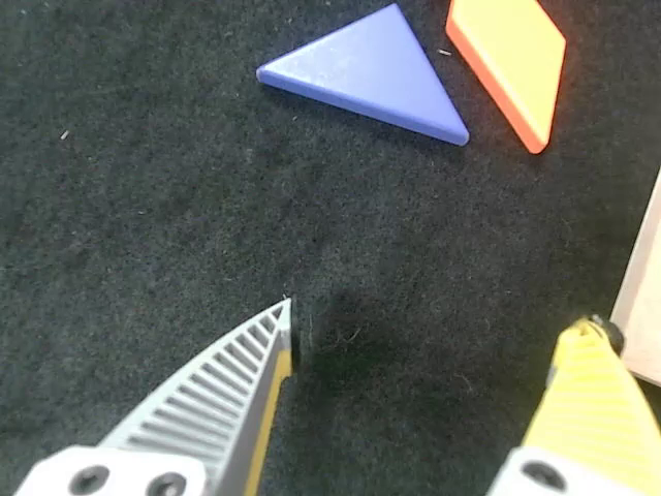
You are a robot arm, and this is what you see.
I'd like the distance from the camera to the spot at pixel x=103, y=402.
14 cm
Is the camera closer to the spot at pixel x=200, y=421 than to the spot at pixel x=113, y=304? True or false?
true
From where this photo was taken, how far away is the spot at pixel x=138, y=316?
14 cm
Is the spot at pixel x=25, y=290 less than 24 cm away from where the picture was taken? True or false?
true
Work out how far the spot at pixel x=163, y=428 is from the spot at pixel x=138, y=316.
6 cm
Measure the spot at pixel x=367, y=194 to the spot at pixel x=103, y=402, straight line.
10 cm
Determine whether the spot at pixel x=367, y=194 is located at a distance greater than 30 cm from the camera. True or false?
false
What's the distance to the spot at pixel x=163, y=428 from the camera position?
8 cm
